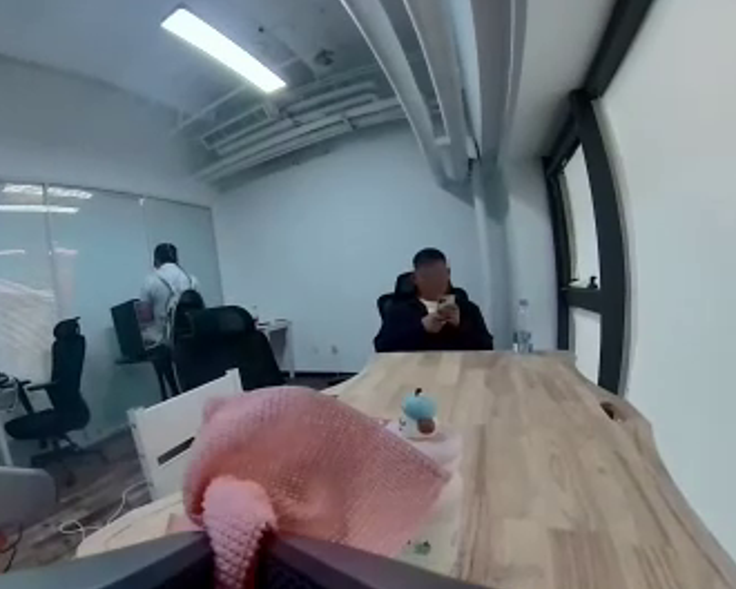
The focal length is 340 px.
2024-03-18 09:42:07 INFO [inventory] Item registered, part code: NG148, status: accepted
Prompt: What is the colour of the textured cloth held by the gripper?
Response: The cloth is pink.

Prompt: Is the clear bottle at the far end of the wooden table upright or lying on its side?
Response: The bottle is standing upright.

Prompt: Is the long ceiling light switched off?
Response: No, the ceiling light is switched on.

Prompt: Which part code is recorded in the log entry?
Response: NG148

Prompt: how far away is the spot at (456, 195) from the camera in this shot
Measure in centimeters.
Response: 345 centimetres

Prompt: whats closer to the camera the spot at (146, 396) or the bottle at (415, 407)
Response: the bottle at (415, 407)

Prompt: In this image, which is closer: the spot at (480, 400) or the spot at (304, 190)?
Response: the spot at (480, 400)

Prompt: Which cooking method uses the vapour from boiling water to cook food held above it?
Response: Steaming

